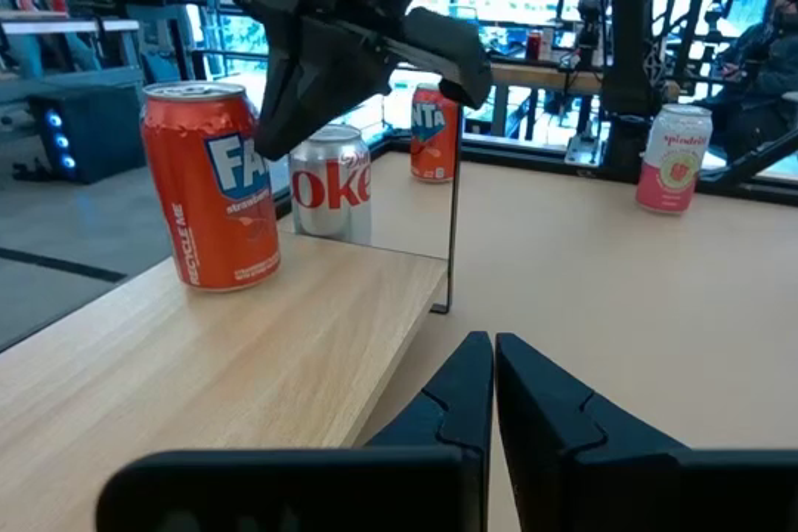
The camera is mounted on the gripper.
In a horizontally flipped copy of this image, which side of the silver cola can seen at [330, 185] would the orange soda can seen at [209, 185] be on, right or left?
right

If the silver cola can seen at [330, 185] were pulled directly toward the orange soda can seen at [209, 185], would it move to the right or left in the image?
left

